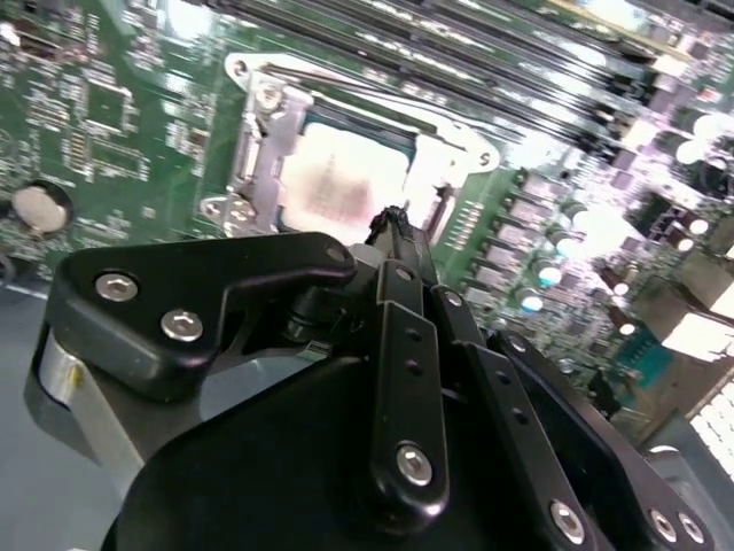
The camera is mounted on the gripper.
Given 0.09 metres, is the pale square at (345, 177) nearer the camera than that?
No
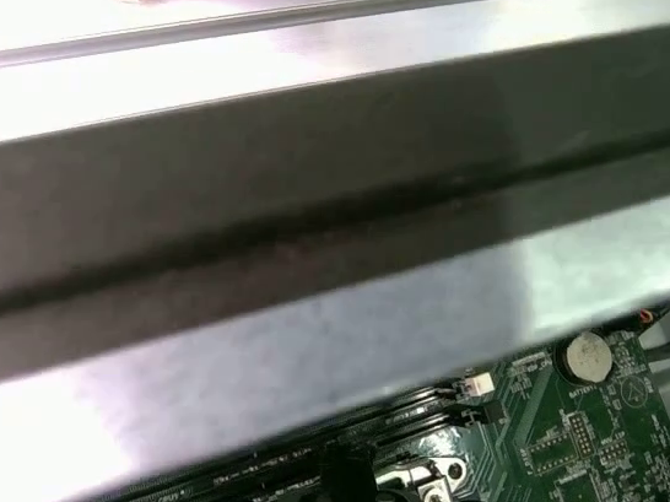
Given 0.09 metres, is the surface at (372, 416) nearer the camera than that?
No
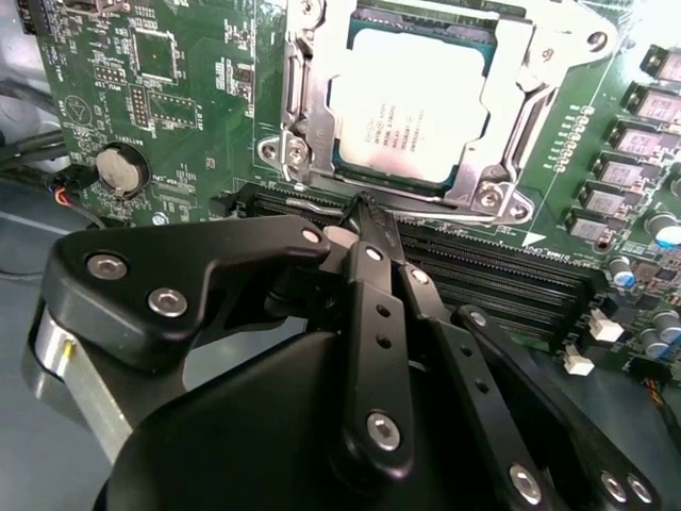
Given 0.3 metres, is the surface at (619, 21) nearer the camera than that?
Yes
